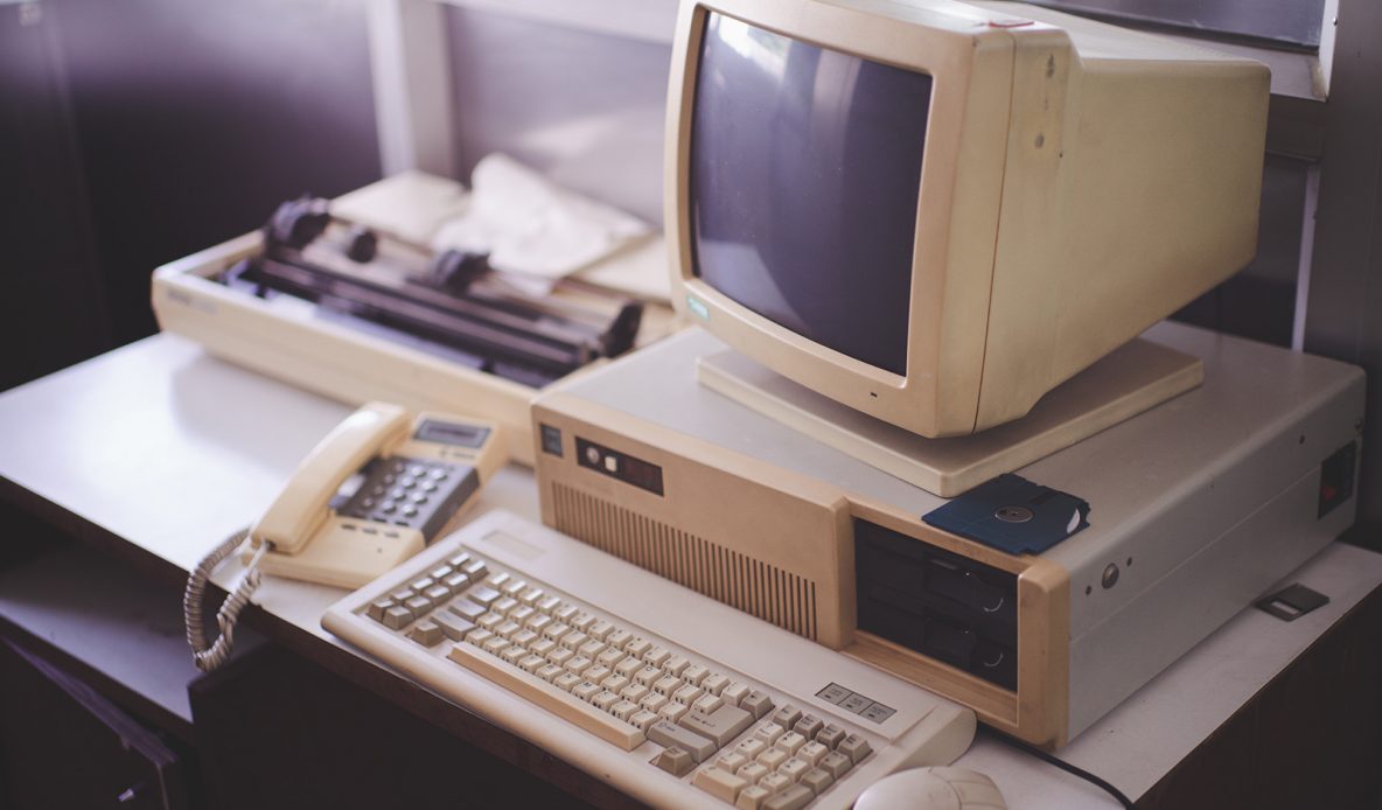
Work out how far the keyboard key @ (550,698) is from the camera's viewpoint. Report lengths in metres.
The depth is 1.43 meters.
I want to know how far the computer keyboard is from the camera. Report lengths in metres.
Around 1.45 meters.
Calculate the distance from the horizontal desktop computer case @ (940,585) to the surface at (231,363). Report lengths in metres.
It's about 0.85 meters.
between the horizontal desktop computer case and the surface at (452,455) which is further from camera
The surface at (452,455) is further away.
